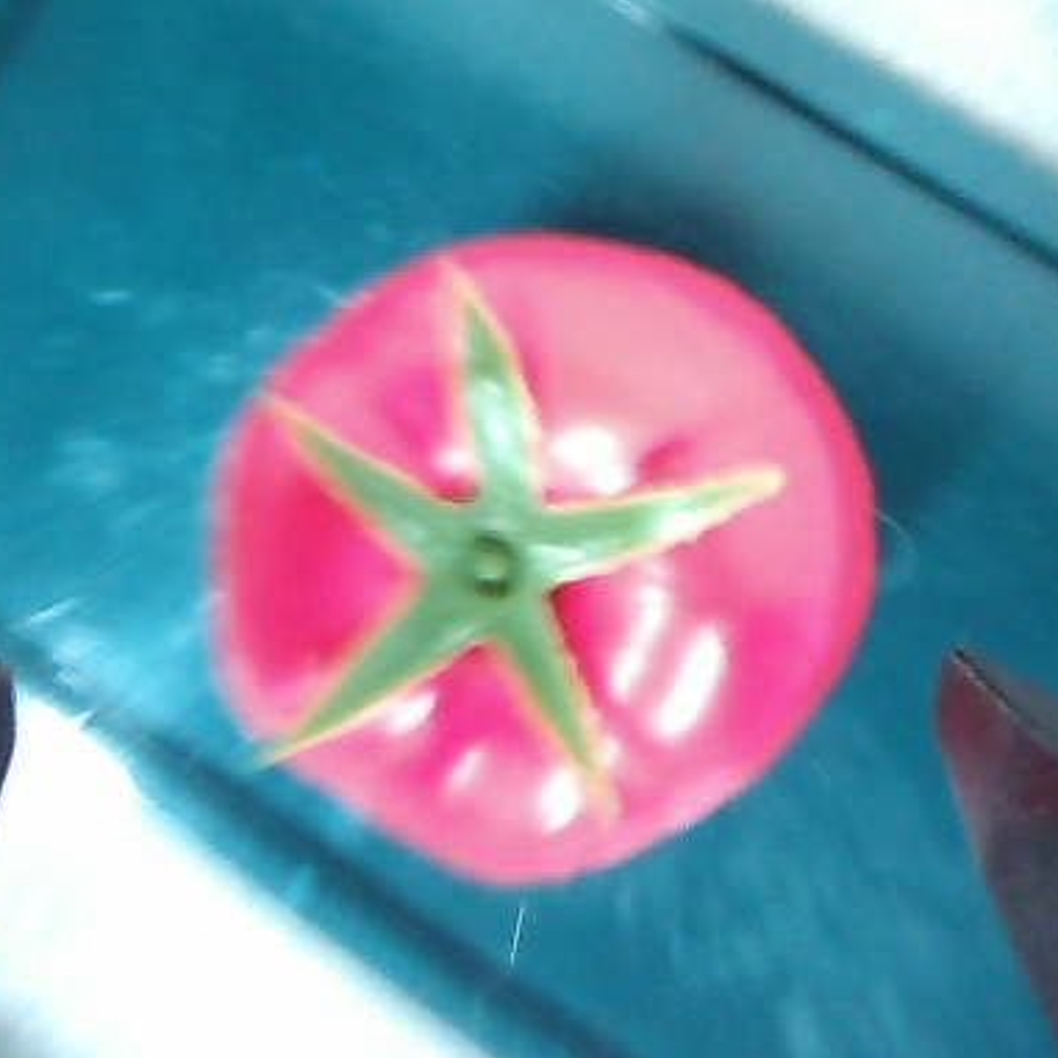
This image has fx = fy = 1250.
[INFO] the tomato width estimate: 7.1 cm
